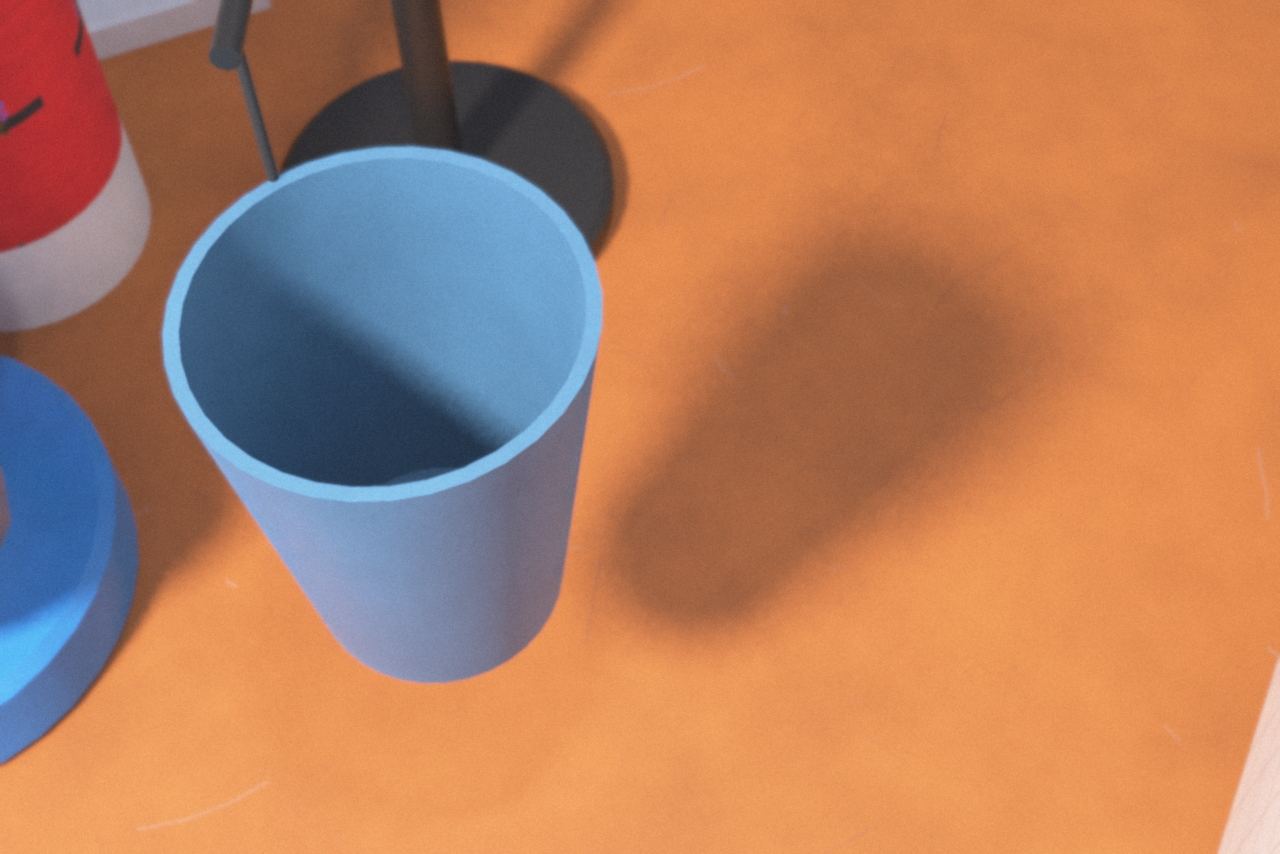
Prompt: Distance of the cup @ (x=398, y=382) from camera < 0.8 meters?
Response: Yes.

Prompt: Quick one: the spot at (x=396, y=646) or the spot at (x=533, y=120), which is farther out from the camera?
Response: The spot at (x=533, y=120).

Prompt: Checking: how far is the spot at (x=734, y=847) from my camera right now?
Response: 0.518 meters.

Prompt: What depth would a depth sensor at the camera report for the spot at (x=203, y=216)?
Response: 0.646 meters.

